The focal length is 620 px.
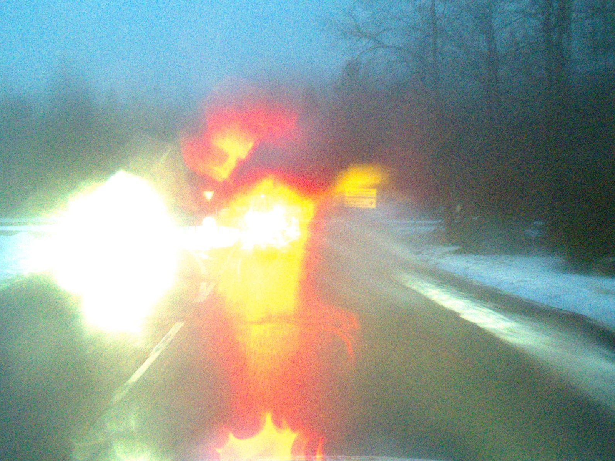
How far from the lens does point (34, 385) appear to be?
578cm

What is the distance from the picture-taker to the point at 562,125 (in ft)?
67.8

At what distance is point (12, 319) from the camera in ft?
31.5

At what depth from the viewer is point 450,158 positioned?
103 feet

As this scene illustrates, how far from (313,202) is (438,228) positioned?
32.5 ft

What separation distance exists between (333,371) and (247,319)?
332 cm

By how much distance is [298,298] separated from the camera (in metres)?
11.9

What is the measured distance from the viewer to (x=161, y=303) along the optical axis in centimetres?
1124

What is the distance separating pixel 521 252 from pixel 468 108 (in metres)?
8.54

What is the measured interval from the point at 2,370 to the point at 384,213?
3842 centimetres

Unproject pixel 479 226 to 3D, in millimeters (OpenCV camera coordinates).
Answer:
(7152, -159, 26005)

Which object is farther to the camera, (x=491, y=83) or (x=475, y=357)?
(x=491, y=83)

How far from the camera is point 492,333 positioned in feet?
28.5

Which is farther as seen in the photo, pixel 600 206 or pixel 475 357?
pixel 600 206

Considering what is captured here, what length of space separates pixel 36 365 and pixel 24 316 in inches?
146

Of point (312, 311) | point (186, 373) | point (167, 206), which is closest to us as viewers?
point (186, 373)

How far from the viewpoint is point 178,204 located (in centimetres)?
3025

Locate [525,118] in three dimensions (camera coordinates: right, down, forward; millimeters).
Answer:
(7508, -3701, 21532)

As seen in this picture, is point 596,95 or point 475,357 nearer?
point 475,357

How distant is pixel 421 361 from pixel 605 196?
47.1 feet

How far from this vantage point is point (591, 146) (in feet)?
68.3

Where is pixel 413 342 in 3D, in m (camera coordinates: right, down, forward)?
(1.34, 1.36, 7.93)

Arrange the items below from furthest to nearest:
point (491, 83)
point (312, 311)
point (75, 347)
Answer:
point (491, 83), point (312, 311), point (75, 347)
